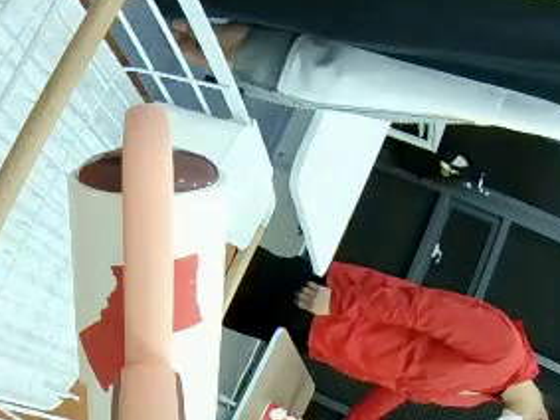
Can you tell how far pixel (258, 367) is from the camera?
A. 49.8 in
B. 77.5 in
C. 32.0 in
B.
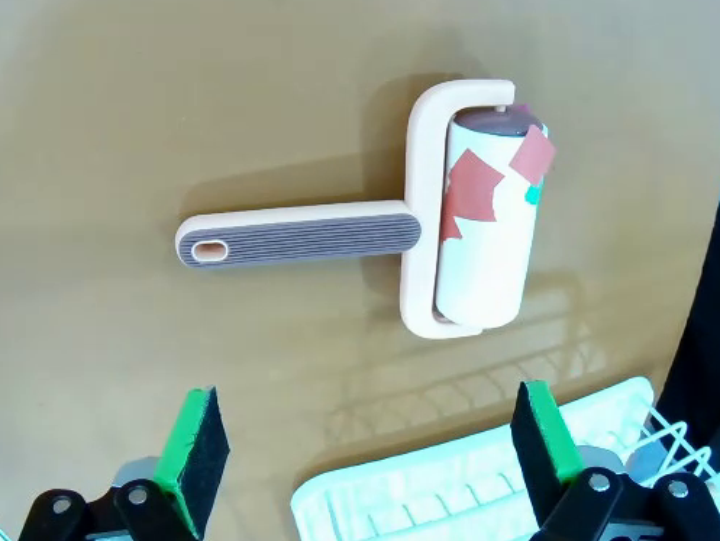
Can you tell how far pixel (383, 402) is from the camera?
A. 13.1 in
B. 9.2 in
A.
